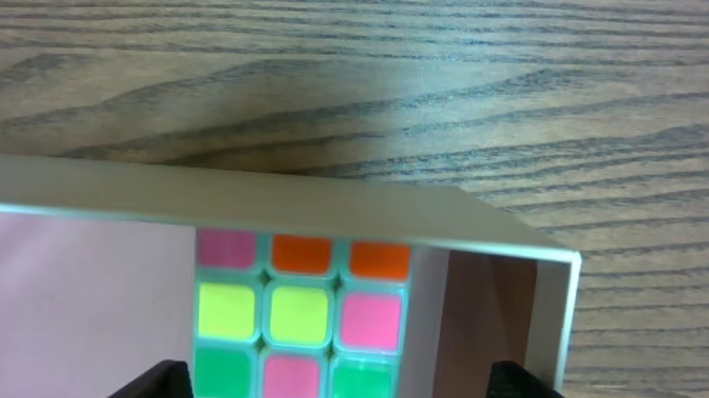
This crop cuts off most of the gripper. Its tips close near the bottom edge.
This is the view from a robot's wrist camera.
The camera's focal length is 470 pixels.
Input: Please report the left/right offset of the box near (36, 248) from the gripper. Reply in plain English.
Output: Approximately 11.3 cm to the left.
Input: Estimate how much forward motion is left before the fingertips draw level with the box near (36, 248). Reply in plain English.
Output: The box near (36, 248) is 8.4 cm ahead.
